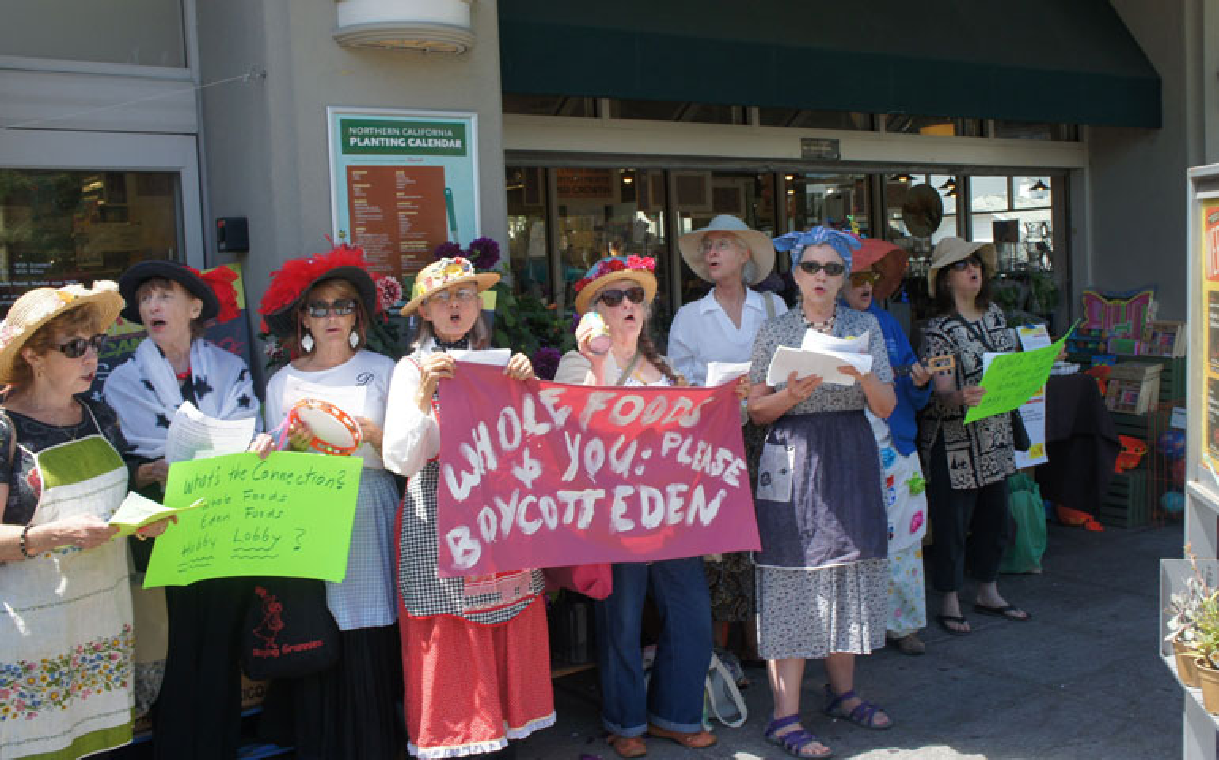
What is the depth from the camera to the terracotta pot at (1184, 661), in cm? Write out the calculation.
Edges: (1182, 641), (1190, 687)
Real span across the view ≈ 13.5 cm
Span in the image = √((1190 - 1182)² + (687 - 641)²) = 47 px
Focal length ≈ 1160 px
Distance from the camera = focal length × real span / span in the image = 1160 × 13.5 / 47 = 333.2 cm
